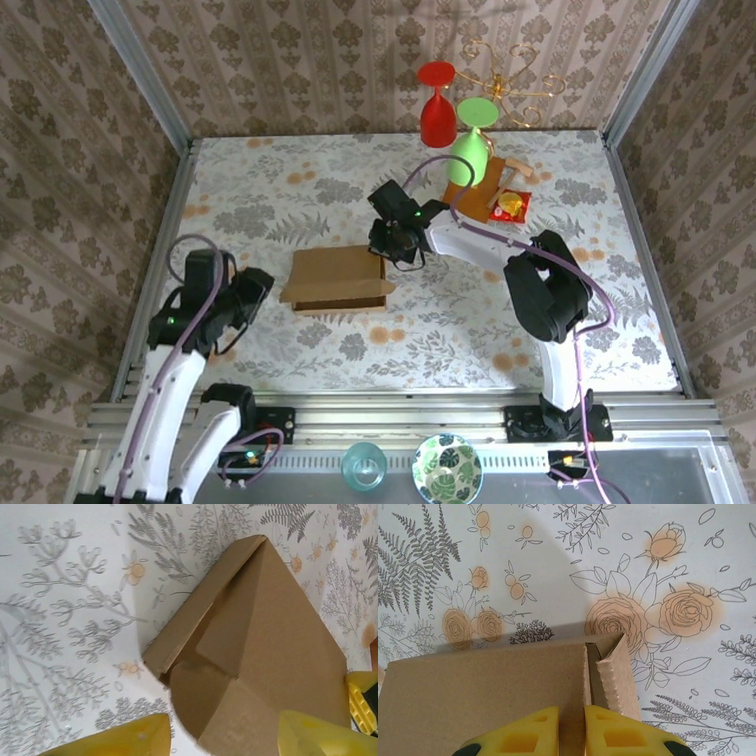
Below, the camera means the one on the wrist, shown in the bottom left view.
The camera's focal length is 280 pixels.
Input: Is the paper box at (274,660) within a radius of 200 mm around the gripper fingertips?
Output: Yes
